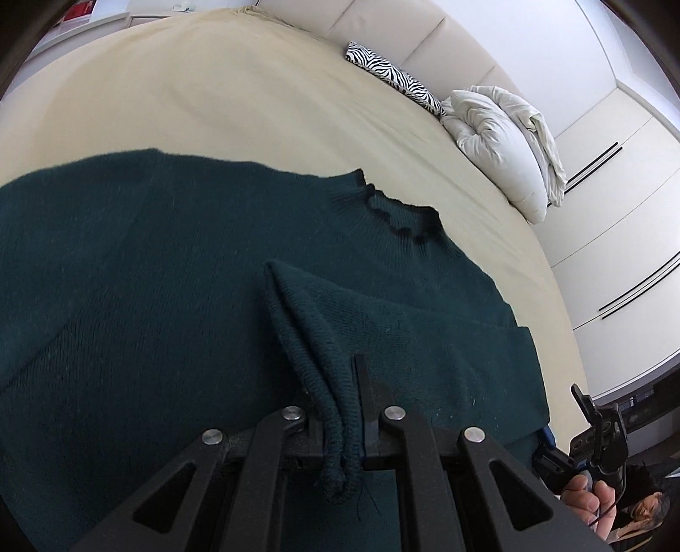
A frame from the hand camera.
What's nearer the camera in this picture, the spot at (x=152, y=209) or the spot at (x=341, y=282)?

spot at (x=152, y=209)

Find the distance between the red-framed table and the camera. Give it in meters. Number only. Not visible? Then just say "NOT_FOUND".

NOT_FOUND

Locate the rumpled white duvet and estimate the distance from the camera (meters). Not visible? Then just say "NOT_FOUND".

(x=505, y=143), 0.758 m

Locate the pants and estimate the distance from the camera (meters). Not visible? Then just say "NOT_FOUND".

NOT_FOUND

